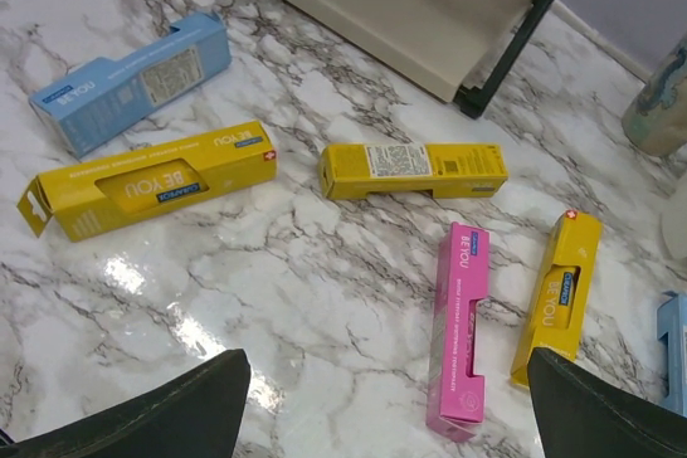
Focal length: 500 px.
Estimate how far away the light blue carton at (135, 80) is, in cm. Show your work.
Real size ≈ 16.0 cm
Edges: (51, 128), (224, 30)
Size in the image = sqrt((224 - 51)^2 + (128 - 30)^2) = 199 px
Distance = focal length * real size / size in the image = 500 * 16.0 / 199 = 40.2 cm
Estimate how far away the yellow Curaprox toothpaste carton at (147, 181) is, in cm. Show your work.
Real size ≈ 4.8 cm
Edges: (139, 149), (156, 215)
Size in the image = sqrt((156 - 139)^2 + (215 - 149)^2) = 68 px
Distance = focal length * real size / size in the image = 500 * 4.8 / 68 = 35.3 cm
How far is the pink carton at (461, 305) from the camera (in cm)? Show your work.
Real size ≈ 16.7 cm
Edges: (453, 439), (466, 226)
Size in the image = sqrt((466 - 453)^2 + (439 - 226)^2) = 213 px
Distance = focal length * real size / size in the image = 500 * 16.7 / 213 = 39.2 cm
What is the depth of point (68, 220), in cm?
33.4
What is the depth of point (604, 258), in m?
0.479
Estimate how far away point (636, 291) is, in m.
0.473
